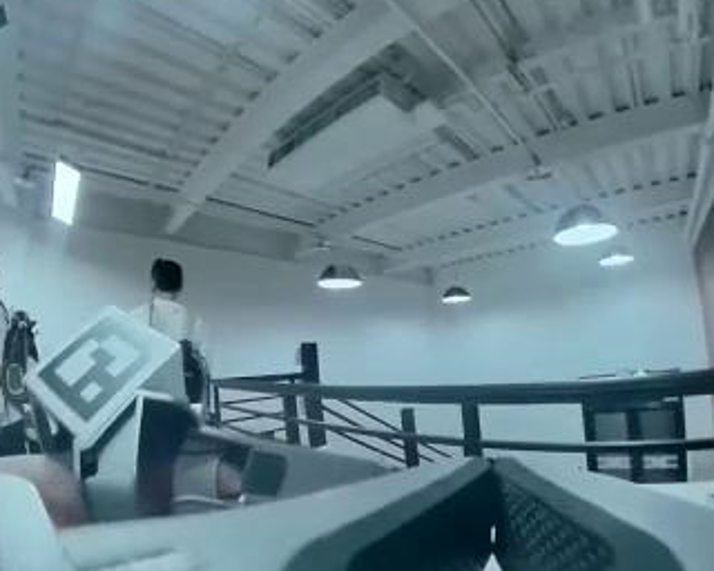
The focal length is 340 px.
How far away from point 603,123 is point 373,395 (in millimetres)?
2792

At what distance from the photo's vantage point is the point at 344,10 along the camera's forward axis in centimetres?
171.9

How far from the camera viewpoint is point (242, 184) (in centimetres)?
394.6

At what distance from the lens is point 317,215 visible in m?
4.817

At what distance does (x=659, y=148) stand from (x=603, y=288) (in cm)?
302.9

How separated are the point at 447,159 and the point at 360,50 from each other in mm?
1840

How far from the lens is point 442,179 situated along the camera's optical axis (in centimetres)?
342.3

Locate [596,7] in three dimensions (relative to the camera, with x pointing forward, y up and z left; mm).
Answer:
(1303, 1694, -1218)

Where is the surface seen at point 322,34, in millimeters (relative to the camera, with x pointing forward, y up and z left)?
(1903, 1505, 317)

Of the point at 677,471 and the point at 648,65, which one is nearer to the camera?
the point at 648,65

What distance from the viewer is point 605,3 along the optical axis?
4.102 ft

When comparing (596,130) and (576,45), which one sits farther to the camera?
(596,130)

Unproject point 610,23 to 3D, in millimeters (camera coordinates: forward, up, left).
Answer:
(1270, 1569, -1279)

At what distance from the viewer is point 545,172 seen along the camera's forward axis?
2.314m

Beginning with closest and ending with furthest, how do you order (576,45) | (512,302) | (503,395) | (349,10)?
(503,395), (576,45), (349,10), (512,302)

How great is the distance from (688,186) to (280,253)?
5.926m

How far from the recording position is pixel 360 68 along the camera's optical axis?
2142mm

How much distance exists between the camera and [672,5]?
99.2cm

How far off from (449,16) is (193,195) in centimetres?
289.0

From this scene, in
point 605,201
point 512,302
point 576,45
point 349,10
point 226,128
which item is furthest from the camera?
point 512,302

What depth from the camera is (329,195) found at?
4216mm

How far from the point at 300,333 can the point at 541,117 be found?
14.542 feet

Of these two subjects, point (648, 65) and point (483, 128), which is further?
point (483, 128)
